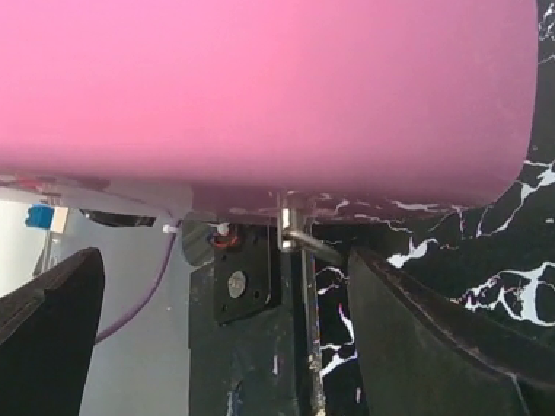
Operator: From where this photo was taken, how far away is the spot at pixel x=101, y=102, in m? Tell me briefly.
Robot: 0.087 metres or so.
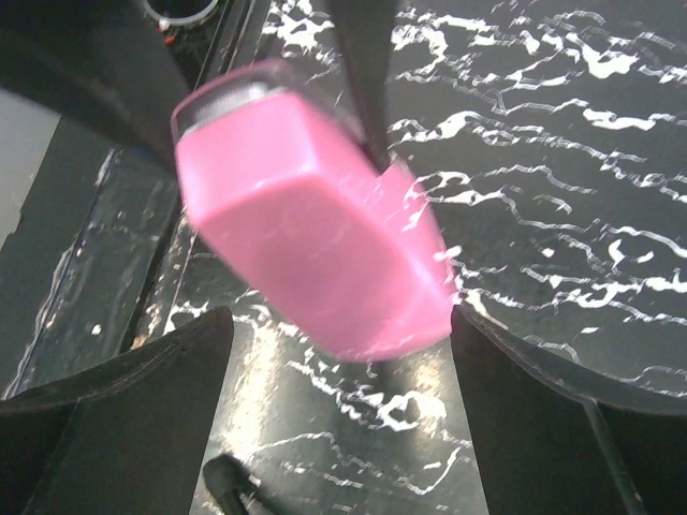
Operator: From where this photo was taken, how far away is the spot at pixel x=397, y=143, in m? Tell me briefly.
Robot: 0.330 metres or so.
